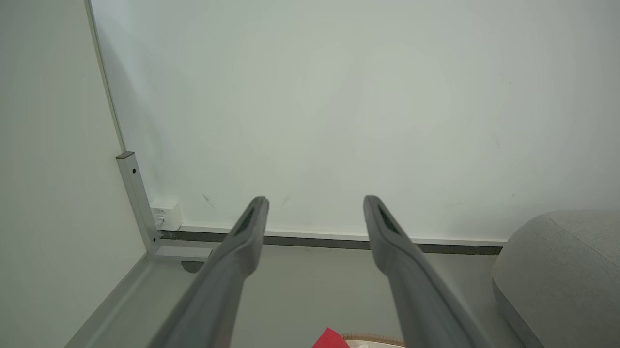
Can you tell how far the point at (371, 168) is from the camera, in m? 0.73m
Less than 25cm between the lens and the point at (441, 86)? nope
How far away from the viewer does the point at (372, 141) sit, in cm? 70cm
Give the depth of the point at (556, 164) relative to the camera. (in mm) 707mm
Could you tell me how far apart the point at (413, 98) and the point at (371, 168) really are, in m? 0.23m
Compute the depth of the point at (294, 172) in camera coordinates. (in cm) 75cm
